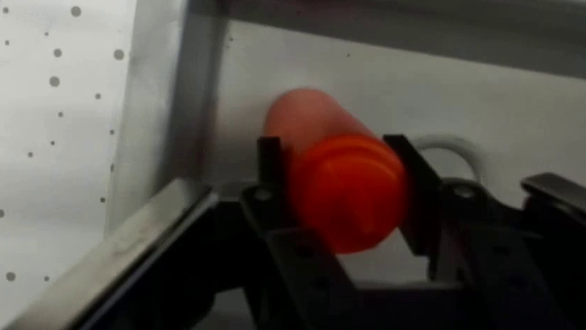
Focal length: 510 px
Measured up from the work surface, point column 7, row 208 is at 0.0 in.
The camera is 6.0 in above the work surface.
